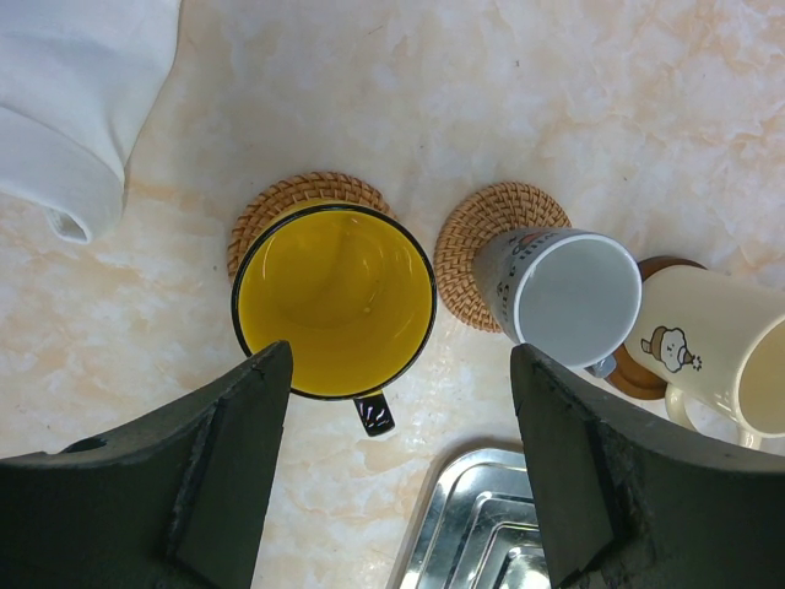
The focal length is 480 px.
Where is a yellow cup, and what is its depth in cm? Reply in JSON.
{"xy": [336, 281], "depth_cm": 29.0}
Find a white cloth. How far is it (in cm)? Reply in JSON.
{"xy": [86, 64], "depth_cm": 22.8}
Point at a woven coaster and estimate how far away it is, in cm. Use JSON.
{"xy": [503, 207], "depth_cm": 30.7}
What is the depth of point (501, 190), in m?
0.305
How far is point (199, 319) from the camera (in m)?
0.286
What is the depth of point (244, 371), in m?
0.119
